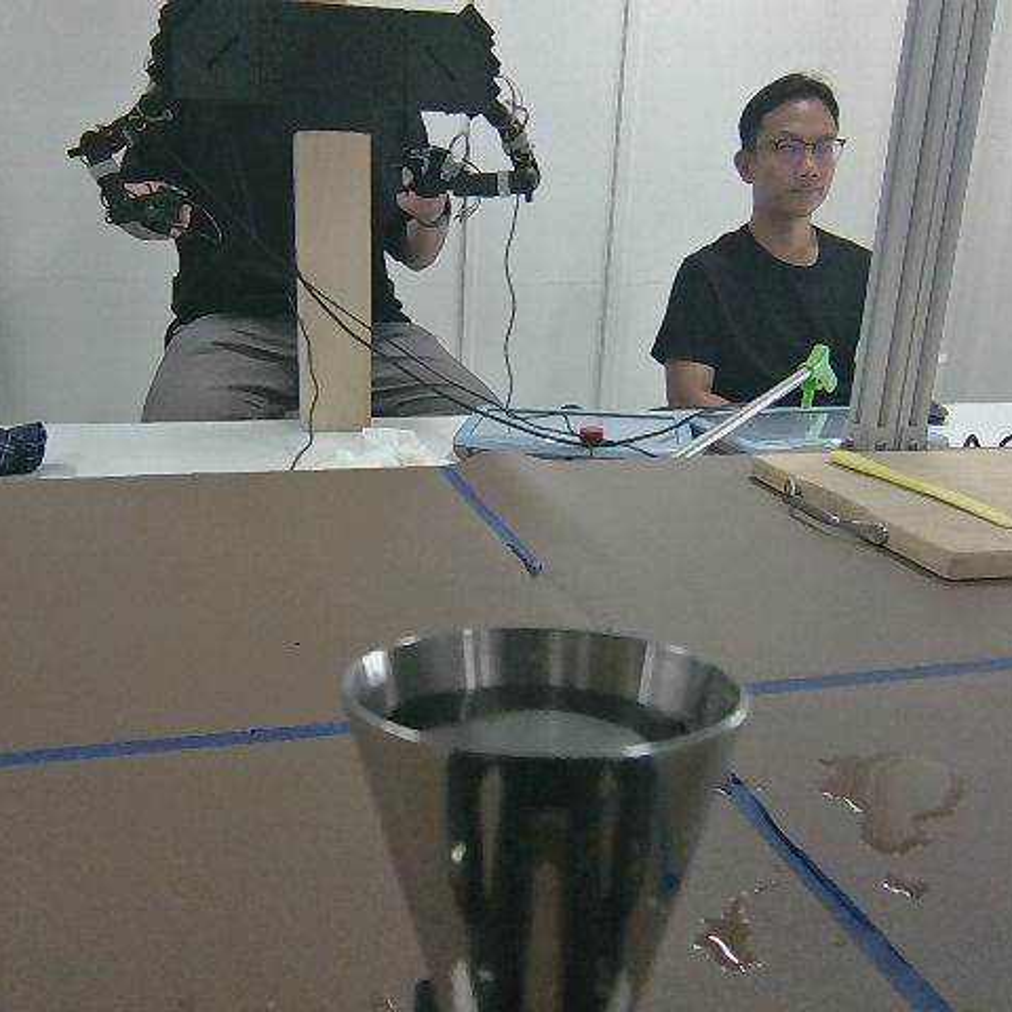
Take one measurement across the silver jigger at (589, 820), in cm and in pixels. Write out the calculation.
Actual size ≈ 5.3 cm
Endpoints: (382, 820), (703, 820)
Apparent size = 703 − 382 = 321 px
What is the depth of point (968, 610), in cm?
52.6
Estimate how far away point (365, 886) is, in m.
0.301
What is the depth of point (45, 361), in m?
2.435
